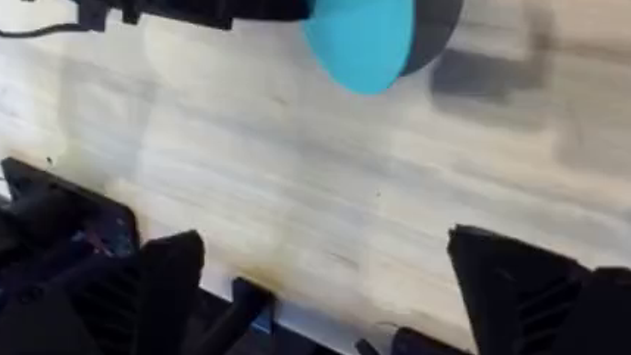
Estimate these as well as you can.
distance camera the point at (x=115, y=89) About 492 mm.
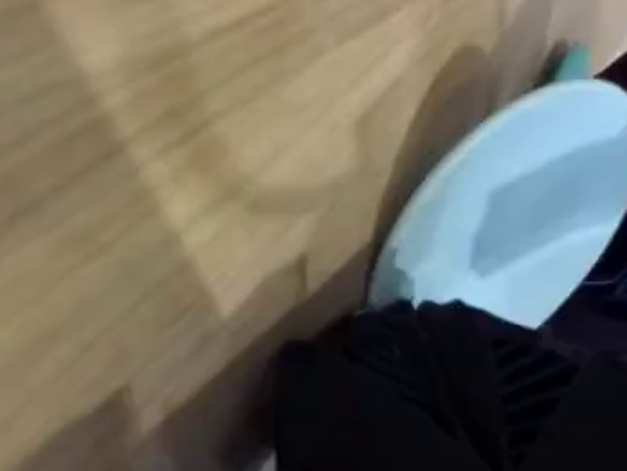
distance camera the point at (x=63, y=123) About 79 mm.
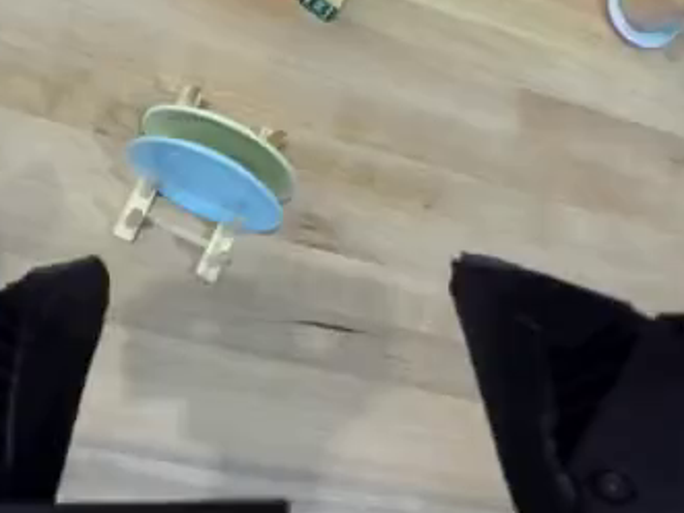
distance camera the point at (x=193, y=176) About 501 mm.
